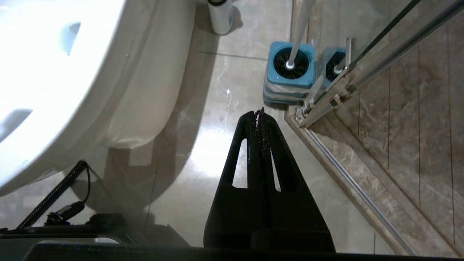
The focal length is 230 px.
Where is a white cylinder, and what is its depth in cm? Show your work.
Pixel: (218, 16)
Opposite edges: (210, 17), (233, 15)
Apparent size = √((233 - 210)² + (17 - 15)²) = 23 px
Real size ≈ 6.8 cm
Distance = focal length × real size / apparent size = 230 × 6.8 / 23 = 68.0 cm
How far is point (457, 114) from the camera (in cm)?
63.3
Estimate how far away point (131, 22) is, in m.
0.31
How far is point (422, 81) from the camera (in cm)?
64.8
